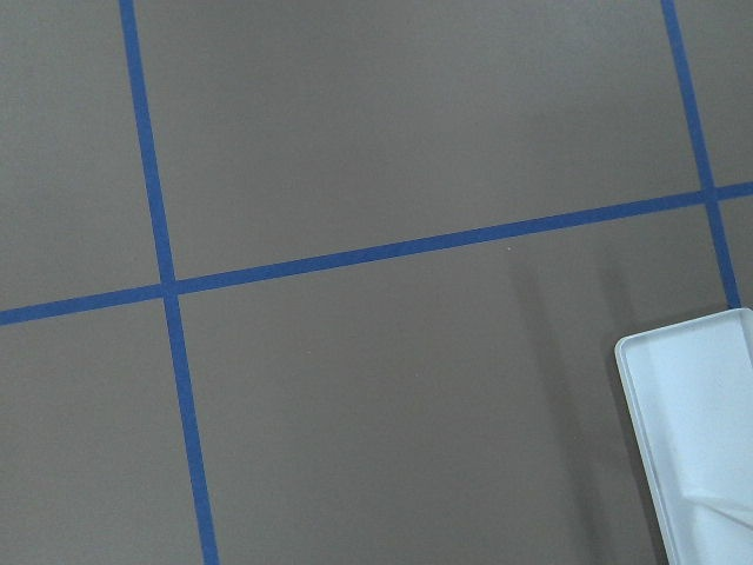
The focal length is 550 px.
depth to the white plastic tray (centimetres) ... 39.4
